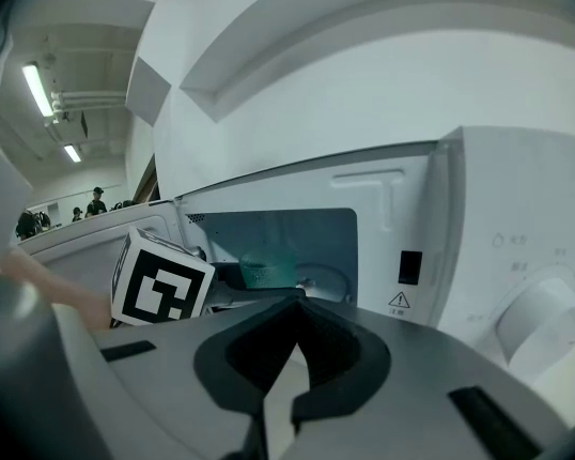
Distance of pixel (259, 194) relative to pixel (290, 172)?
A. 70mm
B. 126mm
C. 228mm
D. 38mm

D

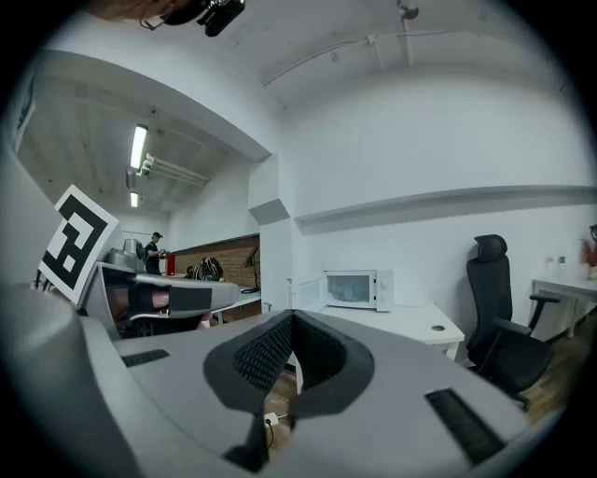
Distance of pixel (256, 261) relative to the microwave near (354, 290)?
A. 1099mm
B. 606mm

A

